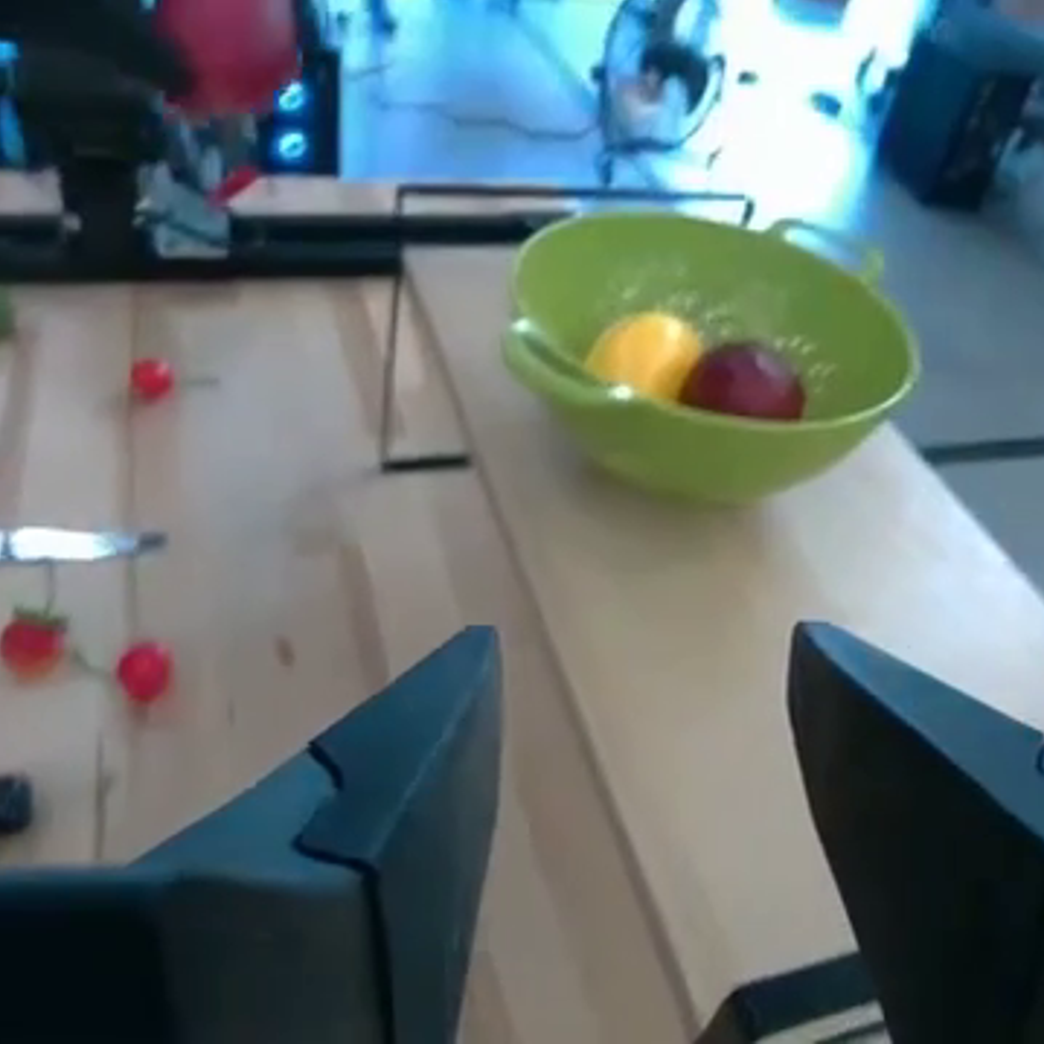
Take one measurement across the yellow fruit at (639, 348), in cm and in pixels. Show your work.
True span ≈ 3.4 cm
Opposite edges: (609, 331), (685, 375)
Span in pixels = √((685 - 609)² + (375 - 331)²) = 88 px
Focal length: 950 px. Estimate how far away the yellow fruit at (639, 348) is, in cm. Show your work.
Depth = focal length · true span / span in pixels = 950 · 3.4 / 88 = 36.7 cm
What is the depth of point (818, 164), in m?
3.63
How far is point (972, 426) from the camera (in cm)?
237.4
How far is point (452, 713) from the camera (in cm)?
8.1
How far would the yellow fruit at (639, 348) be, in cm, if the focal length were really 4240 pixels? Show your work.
Depth = focal length · true span / span in pixels = 4240 · 3.4 / 88 = 163.8 cm
